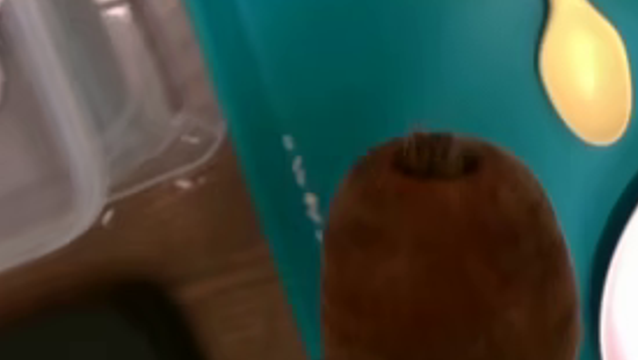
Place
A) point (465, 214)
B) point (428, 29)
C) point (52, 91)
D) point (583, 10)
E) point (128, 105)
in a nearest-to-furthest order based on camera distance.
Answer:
point (465, 214) → point (52, 91) → point (583, 10) → point (428, 29) → point (128, 105)

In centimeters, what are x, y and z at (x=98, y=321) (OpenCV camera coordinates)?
(-9.3, 6.0, 34.8)

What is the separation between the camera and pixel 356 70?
30.0 centimetres

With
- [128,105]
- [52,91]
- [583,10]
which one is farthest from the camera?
[128,105]

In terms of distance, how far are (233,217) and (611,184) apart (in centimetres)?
15.8

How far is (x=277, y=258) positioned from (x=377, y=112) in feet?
0.234

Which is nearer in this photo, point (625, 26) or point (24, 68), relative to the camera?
point (625, 26)

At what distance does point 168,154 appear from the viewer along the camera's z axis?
0.318 meters

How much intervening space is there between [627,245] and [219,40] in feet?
0.577

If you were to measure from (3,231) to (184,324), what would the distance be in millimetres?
83

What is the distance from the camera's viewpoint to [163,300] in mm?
342

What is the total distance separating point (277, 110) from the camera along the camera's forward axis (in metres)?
0.310

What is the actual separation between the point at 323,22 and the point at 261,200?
0.246 ft

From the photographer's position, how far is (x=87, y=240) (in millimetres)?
342

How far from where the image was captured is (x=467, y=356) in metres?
0.071

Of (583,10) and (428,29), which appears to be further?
(428,29)

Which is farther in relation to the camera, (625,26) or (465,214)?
(625,26)

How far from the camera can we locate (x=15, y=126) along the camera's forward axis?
0.325 metres

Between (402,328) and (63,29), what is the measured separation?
273mm

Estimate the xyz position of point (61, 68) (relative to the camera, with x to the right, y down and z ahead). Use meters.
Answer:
(-0.069, -0.031, 0.216)

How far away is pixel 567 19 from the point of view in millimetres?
269

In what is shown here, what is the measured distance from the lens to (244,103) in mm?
303

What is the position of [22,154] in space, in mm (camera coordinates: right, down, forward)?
(-118, -11, 327)
